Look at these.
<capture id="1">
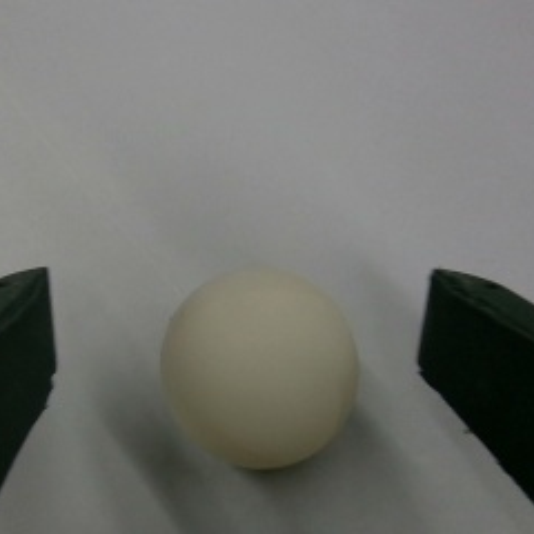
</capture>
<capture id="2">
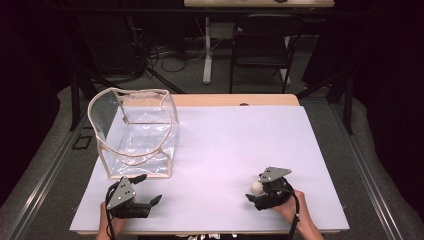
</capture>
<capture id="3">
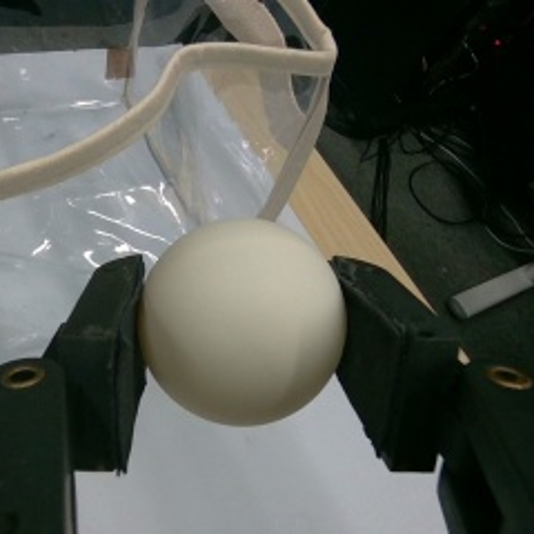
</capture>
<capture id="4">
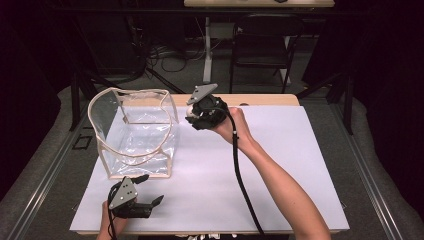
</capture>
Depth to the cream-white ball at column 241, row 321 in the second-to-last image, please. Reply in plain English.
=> That's 8 cm.
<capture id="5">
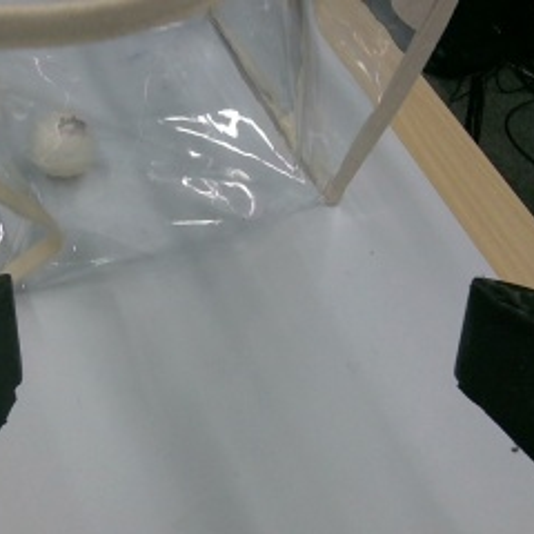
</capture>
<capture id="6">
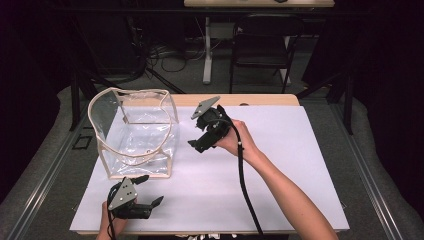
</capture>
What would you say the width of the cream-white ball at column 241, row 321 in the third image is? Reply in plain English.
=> I'd say 4 cm.
